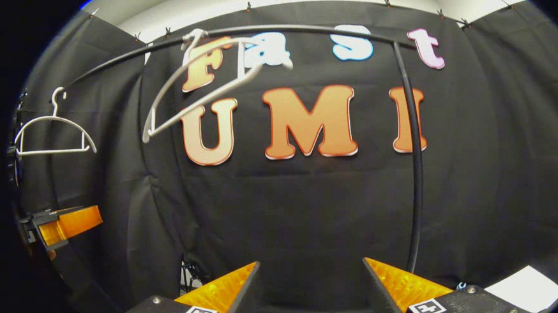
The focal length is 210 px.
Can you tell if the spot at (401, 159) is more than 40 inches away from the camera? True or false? false
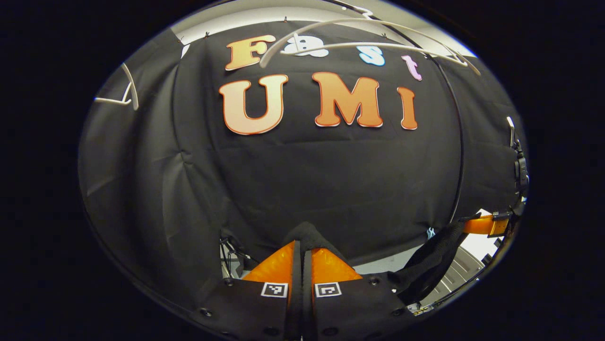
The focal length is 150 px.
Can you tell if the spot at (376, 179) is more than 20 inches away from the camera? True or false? true
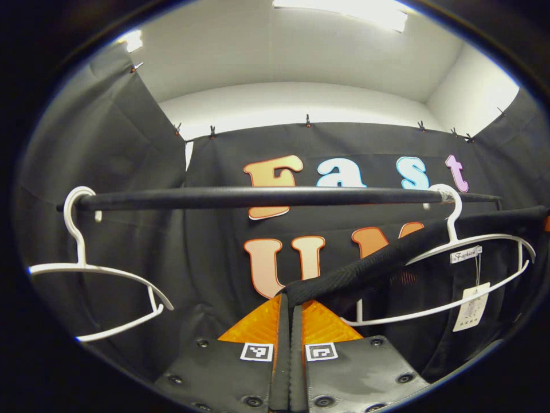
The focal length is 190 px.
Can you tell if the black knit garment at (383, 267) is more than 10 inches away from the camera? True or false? false
